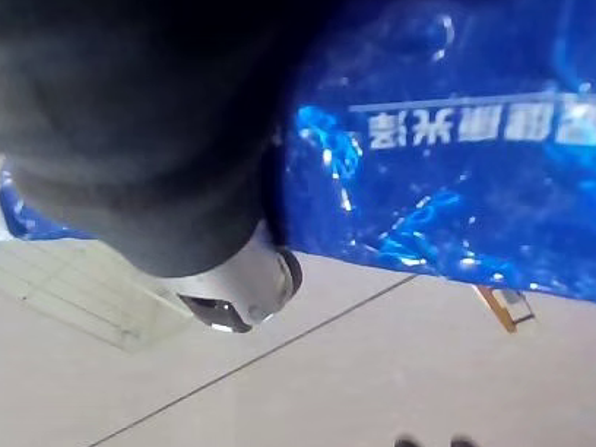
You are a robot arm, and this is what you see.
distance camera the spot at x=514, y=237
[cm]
6.4 centimetres
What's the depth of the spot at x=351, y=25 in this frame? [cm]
7.4 centimetres
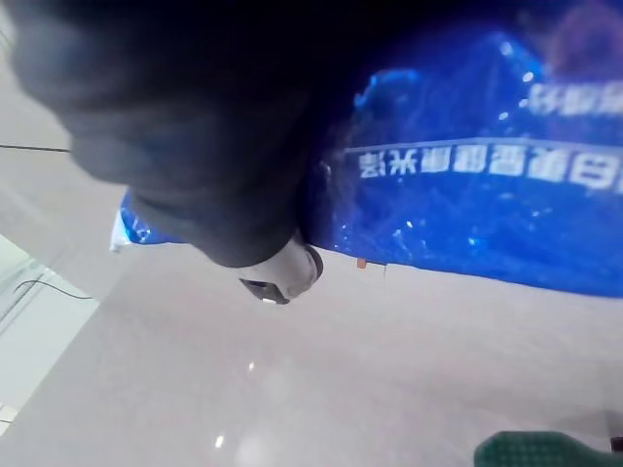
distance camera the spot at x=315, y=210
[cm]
8.4 centimetres
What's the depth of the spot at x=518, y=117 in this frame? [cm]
6.4 centimetres
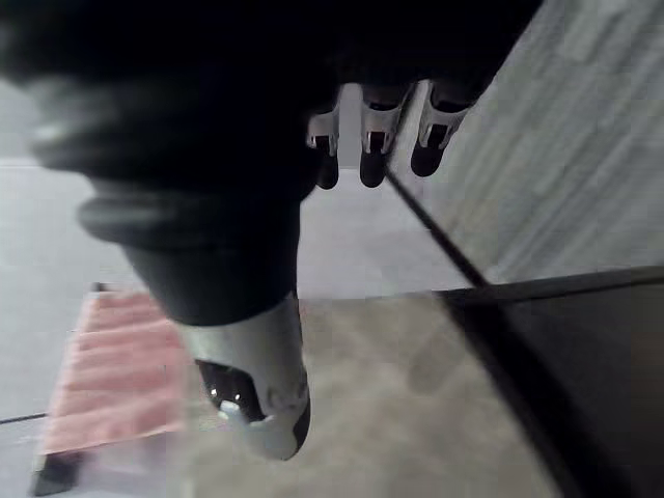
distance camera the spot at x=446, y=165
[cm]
94.2 centimetres
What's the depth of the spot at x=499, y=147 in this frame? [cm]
78.7 centimetres
